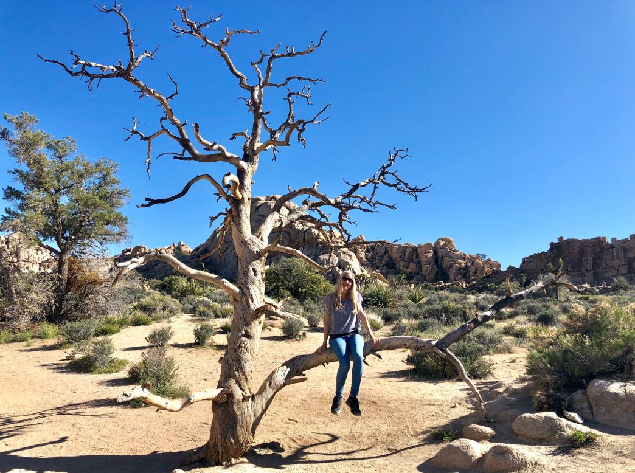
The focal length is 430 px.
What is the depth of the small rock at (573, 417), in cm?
602.7
